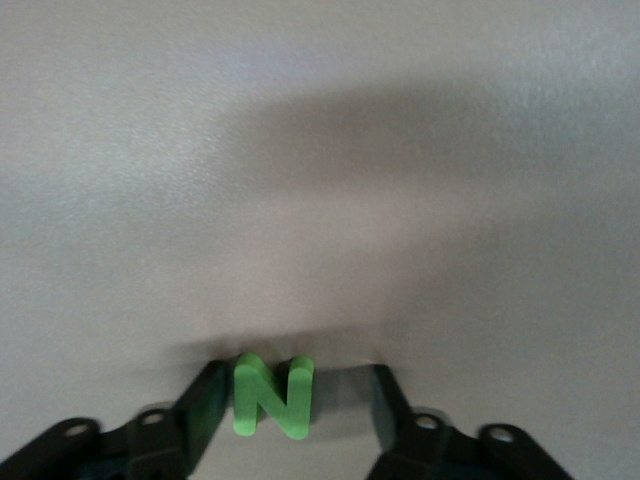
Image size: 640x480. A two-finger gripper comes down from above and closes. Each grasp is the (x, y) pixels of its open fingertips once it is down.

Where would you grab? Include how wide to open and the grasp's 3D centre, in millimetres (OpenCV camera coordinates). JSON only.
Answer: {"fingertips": [[207, 388], [339, 397]], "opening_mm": 52, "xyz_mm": [-20, 58, 151]}

